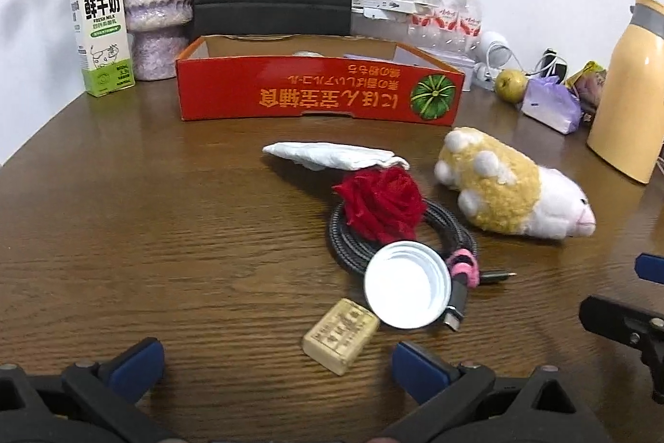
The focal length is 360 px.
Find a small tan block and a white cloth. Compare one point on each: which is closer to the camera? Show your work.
Small tan block: pixel (341, 336), depth ~ 15.1 cm
White cloth: pixel (329, 156), depth ~ 21.4 cm
Comparison: 15.1 < 21.4
Closer: small tan block
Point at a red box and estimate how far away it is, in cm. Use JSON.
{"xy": [319, 90], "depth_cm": 35.4}
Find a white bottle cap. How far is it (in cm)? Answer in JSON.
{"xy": [408, 286], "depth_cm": 16.4}
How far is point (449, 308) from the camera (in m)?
0.15
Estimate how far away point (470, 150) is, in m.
0.22
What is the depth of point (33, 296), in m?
0.18
